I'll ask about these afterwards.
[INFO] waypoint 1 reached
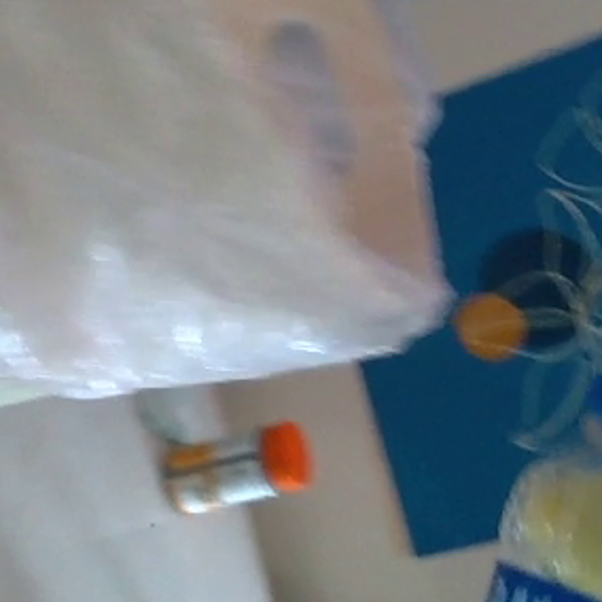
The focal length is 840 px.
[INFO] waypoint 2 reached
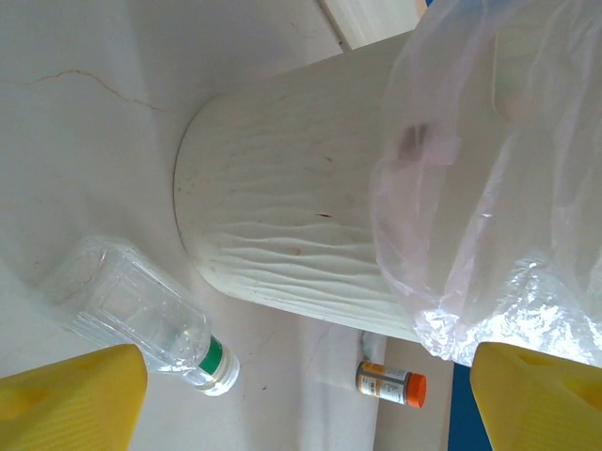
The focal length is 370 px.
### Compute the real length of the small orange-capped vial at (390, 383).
The estimate for the length of the small orange-capped vial at (390, 383) is 4.6 in.

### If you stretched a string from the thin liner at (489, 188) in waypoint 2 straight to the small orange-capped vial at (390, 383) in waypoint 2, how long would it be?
distance from the thin liner at (489, 188) in waypoint 2 to the small orange-capped vial at (390, 383) in waypoint 2 is roughly 21.1 in

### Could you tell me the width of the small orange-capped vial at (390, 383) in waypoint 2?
The real-world width of the small orange-capped vial at (390, 383) in waypoint 2 is close to 2.0 in.

